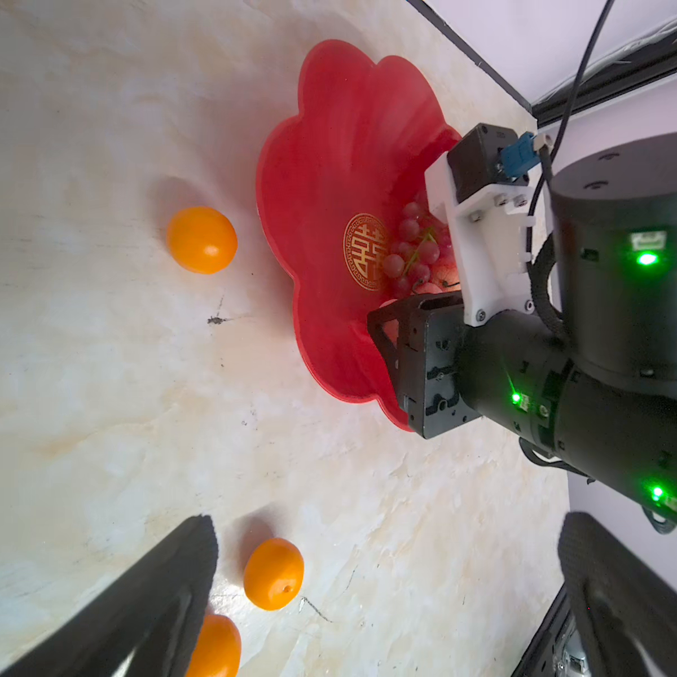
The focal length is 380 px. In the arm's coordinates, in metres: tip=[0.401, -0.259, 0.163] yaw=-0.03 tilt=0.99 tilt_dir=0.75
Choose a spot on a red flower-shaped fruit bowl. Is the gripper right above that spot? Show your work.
Red flower-shaped fruit bowl: pixel (347, 158)
Where the gripper would land: (165, 465)
Gap right in the image ≈ 0.110 m
Gap up in the image ≈ 0.201 m
Image right, in the arm's axes = (cos(yaw), sin(yaw)) = (cos(-0.03), sin(-0.03)) = (1.000, -0.030)
Image up, in the arm's axes = (-sin(yaw), cos(yaw)) = (0.030, 1.000)
Move = gap right · image right + gap up · image up = 0.110 · (1.000, -0.030) + 0.201 · (0.030, 1.000) = (0.116, 0.198) m
New position = tip + move = (0.401, -0.259) + (0.116, 0.198) = (0.517, -0.061) m
Length of the move = √(0.116² + 0.198²) = 0.229 m
Lined up (within 0.02 m)? 0.229 ≥ 0.02, so no
